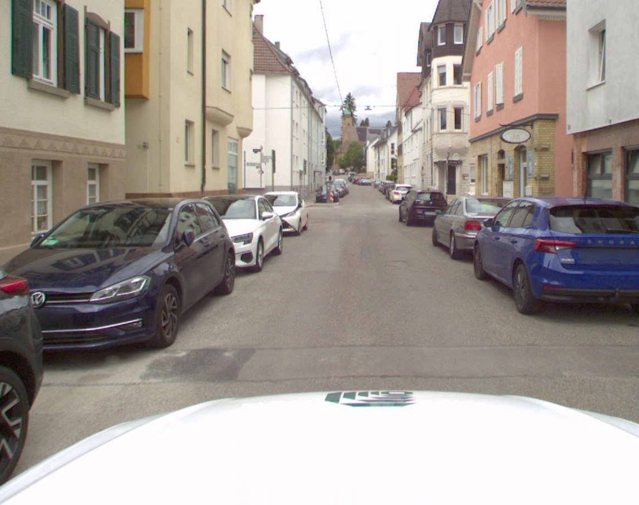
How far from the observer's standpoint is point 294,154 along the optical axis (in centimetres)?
4357

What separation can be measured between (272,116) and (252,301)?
3508 centimetres

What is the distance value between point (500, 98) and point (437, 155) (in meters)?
20.5

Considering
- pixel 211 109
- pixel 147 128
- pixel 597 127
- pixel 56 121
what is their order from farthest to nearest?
pixel 211 109
pixel 147 128
pixel 597 127
pixel 56 121

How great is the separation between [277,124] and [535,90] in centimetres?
2666

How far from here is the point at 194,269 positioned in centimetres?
641

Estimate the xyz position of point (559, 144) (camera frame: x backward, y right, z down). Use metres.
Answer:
(-16.69, 7.84, -3.44)

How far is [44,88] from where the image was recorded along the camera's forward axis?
379 inches

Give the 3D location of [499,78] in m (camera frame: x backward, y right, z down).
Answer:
(-20.70, 7.34, -6.96)

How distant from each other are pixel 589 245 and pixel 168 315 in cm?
441

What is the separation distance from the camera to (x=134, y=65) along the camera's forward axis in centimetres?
1531

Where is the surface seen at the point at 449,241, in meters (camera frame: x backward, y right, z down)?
(-12.39, 3.05, -0.26)

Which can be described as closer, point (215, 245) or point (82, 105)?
point (215, 245)

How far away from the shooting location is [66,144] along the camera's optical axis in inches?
417

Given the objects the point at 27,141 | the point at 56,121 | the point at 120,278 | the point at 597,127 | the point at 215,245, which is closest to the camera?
the point at 120,278

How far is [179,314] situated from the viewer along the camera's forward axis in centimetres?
578

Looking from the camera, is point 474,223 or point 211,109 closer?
point 474,223

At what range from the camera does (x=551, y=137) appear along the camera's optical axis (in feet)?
54.6

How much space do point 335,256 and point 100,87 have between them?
250 inches

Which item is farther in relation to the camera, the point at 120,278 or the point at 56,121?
the point at 56,121

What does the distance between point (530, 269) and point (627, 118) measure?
258 inches

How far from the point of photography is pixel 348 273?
9.80 meters

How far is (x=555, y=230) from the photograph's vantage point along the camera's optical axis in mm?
6094
